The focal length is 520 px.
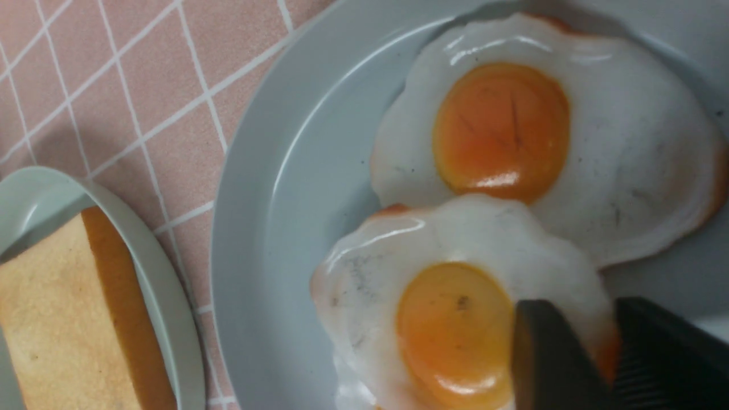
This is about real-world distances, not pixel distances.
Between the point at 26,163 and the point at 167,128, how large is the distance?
131mm

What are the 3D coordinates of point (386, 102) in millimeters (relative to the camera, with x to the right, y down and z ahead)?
(3, -34, 159)

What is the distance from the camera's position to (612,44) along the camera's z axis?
0.397ft

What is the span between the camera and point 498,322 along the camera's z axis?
128 mm

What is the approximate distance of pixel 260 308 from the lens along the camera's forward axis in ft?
0.638

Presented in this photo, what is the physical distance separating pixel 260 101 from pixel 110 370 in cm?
15.4

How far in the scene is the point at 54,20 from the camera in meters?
0.260

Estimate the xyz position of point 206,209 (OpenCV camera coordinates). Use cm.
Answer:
(-7.1, -0.2, 21.7)

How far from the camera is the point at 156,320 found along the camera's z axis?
0.239 metres

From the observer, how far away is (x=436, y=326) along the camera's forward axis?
0.450 feet

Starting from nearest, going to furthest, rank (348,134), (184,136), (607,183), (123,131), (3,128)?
(607,183) → (348,134) → (184,136) → (123,131) → (3,128)

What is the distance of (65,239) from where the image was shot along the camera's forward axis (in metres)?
0.244

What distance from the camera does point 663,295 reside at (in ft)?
0.418

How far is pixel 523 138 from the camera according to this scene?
132 millimetres

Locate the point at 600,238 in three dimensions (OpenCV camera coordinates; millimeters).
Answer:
(55, 6, 128)

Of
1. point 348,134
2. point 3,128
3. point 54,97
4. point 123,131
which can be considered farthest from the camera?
point 3,128

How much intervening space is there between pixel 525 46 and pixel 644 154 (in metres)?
0.039

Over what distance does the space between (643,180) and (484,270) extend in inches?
1.67

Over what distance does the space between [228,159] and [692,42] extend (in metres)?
0.137

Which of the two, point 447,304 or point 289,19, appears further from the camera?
point 289,19

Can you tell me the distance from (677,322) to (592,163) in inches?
1.67

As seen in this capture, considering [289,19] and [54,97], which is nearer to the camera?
[289,19]

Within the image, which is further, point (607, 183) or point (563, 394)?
point (607, 183)
